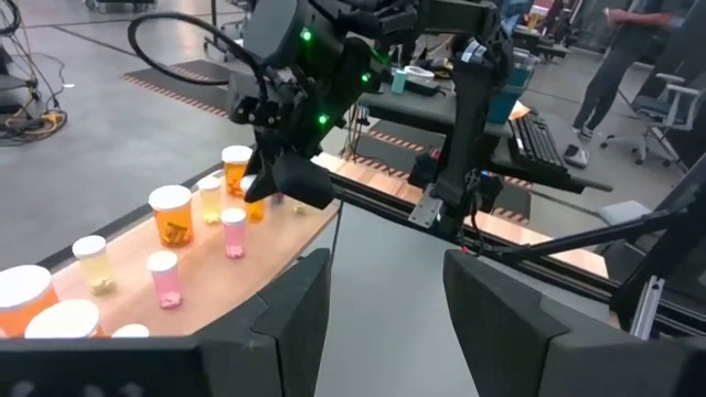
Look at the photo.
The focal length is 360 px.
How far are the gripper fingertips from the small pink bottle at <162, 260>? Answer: Roughly 31.0 cm.
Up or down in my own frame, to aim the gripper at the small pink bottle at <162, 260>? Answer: It's down.
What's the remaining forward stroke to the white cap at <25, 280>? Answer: 15.9 cm more.
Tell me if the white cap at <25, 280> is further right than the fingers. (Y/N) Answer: N.
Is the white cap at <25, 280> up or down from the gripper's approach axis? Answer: Shift down.
